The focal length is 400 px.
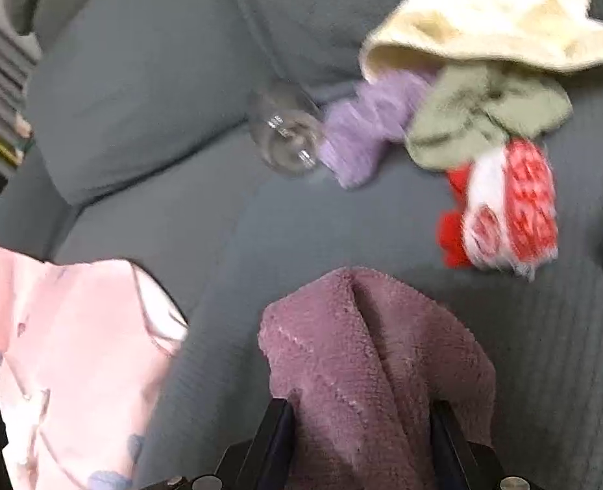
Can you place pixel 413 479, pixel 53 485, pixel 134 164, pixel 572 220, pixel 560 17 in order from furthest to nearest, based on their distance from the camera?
pixel 134 164 > pixel 53 485 > pixel 560 17 > pixel 572 220 > pixel 413 479

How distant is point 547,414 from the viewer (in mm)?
121

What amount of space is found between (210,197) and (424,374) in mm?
358

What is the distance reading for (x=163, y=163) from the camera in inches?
21.57

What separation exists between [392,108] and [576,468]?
0.205 meters

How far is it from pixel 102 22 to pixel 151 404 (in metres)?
0.522

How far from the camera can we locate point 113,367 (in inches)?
13.49

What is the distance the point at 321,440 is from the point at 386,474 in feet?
0.066

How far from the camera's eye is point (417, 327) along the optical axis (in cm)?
11.1

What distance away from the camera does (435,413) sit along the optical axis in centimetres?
9.6

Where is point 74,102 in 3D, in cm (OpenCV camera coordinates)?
(-39.6, -25.9, 58.6)

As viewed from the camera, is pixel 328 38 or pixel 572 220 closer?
pixel 572 220

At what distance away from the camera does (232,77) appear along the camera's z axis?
0.436 meters

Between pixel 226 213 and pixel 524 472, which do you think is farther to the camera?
pixel 226 213

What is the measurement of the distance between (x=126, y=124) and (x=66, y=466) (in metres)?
0.443

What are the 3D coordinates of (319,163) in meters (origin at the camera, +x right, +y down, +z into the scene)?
(0.014, -0.069, 0.332)

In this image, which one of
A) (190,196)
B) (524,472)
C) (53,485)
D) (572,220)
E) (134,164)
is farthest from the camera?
(134,164)

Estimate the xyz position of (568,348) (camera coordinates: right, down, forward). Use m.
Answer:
(0.106, 0.039, 0.131)

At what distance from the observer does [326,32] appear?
13.93 inches

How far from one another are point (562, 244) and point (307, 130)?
21.6 cm

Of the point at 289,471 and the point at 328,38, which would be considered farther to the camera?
the point at 328,38

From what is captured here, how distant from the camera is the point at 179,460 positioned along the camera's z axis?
0.769 ft

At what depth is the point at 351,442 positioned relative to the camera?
0.089m
